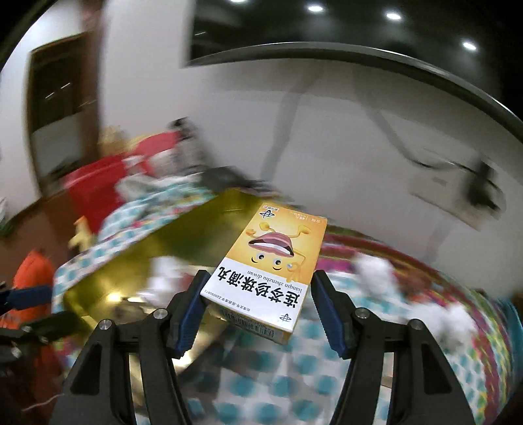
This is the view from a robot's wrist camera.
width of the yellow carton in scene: 4.7 centimetres.
